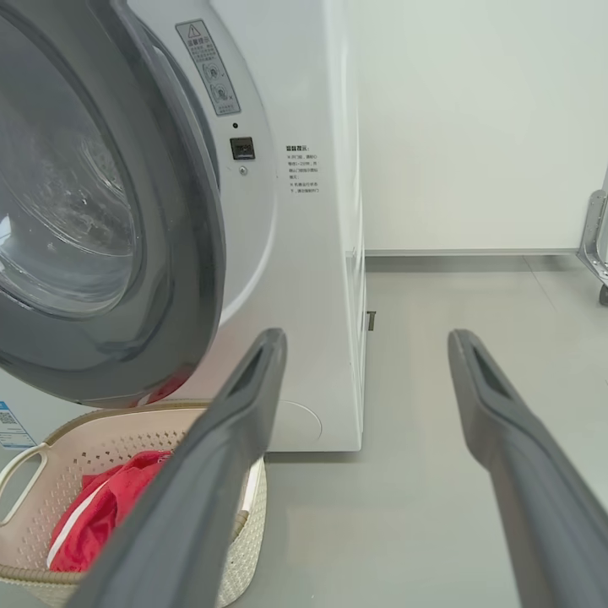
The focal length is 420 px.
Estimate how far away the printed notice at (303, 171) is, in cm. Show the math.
Actual size ≈ 4.3 cm
Edges: (301, 145), (305, 194)
Size in pixels = sqrt((305 - 301)^2 + (194 - 145)^2) = 49 px
Depth = focal length * actual size / size in pixels = 420 * 4.3 / 49 = 36.9 cm
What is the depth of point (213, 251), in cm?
29.2
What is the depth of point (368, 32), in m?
0.810
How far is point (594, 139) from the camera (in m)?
0.887
